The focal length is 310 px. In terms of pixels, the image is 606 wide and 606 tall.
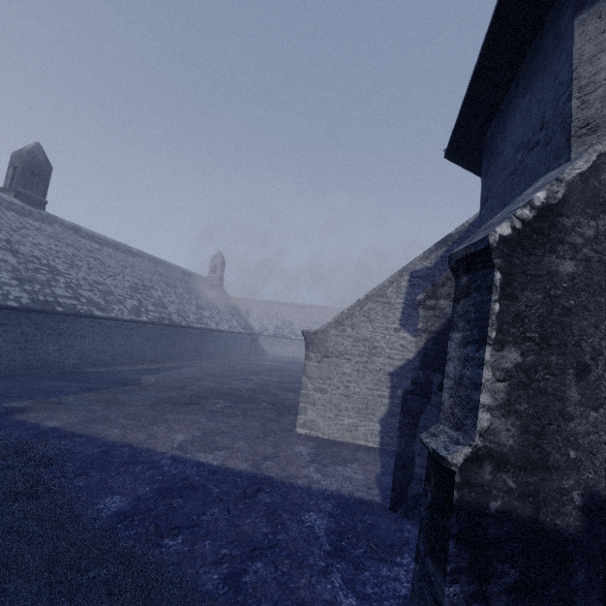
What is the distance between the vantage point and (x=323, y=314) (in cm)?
5219

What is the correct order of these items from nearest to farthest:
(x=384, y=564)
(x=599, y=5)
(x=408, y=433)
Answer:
(x=599, y=5)
(x=384, y=564)
(x=408, y=433)

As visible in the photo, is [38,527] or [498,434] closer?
[498,434]

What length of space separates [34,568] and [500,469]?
4.71 metres

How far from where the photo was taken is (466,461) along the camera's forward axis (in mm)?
2461

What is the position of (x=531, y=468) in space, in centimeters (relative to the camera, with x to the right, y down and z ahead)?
(185, 133, 248)

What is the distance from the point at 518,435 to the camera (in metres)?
2.50

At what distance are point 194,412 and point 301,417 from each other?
152 inches

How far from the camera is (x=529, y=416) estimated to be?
252 centimetres

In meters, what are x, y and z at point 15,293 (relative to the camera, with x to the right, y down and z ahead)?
(-12.49, -0.39, 13.52)

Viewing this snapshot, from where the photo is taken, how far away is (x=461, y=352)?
2898mm

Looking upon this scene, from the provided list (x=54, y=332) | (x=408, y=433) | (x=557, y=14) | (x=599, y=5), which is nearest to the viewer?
(x=599, y=5)

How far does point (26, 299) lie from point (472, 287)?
17.6m

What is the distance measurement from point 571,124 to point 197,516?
707 cm

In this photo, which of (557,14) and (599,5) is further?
(557,14)

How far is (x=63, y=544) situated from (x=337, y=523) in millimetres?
3852

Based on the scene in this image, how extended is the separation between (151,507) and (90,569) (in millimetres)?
1746

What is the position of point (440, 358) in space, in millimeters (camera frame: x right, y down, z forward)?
(2559, 1037, 5725)

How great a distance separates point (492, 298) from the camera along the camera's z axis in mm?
2587

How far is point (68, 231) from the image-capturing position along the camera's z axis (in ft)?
69.5

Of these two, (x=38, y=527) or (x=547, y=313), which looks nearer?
(x=547, y=313)

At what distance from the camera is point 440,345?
18.9ft

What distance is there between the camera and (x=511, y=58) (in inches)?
174
